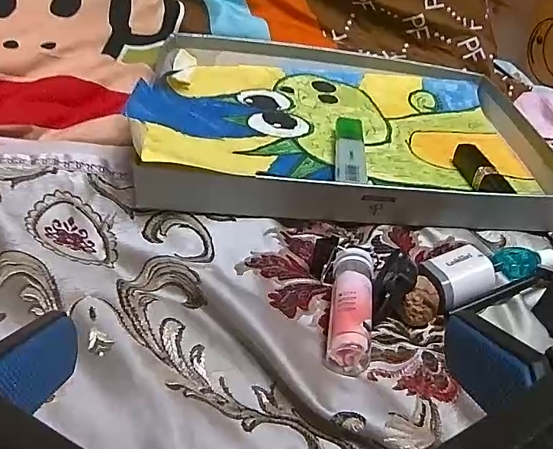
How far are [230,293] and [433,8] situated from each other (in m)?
0.510

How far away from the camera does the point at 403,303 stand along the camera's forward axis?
0.332 meters

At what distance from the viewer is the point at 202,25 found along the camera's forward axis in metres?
0.608

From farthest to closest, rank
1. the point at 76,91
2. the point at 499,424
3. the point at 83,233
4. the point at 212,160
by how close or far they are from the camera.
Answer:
the point at 76,91 → the point at 212,160 → the point at 83,233 → the point at 499,424

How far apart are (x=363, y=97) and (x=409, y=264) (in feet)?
0.923

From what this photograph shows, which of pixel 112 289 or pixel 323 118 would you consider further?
pixel 323 118

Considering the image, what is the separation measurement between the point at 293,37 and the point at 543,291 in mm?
404

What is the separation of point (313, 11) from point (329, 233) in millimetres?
348

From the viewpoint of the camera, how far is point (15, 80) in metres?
0.449

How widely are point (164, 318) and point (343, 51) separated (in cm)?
43.4

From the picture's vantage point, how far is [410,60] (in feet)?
2.104

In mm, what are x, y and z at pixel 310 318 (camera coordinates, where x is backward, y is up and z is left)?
(-329, -55, -20)

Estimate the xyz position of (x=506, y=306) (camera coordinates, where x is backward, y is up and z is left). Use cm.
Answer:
(-34.9, -5.5, -15.0)

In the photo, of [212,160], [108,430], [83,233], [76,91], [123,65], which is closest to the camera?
[108,430]

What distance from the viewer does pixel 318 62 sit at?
0.604 metres

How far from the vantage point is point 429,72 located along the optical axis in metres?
0.611

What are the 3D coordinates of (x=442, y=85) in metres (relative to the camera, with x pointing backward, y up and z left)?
(-0.613, 0.154, -0.189)

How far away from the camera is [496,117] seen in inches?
22.61

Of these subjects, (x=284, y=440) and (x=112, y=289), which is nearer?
(x=284, y=440)

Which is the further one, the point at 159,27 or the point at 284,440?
the point at 159,27

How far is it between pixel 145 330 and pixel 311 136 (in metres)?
0.276

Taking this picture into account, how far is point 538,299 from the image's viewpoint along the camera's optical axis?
34.7 cm

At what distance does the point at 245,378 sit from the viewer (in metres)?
0.282
